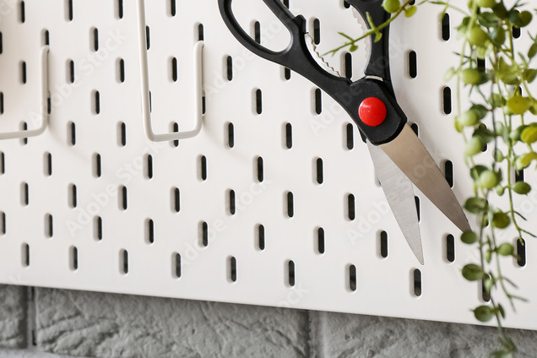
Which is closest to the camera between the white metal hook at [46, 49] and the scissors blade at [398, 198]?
The closer one is the scissors blade.
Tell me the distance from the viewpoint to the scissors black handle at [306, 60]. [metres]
It's about 0.665 metres away.
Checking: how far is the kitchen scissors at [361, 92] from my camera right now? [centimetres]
Estimated at 65.4 centimetres.
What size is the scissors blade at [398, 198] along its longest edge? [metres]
0.078 metres end to end.
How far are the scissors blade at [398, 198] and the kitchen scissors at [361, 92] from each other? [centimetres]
Looks like 6.5 centimetres.
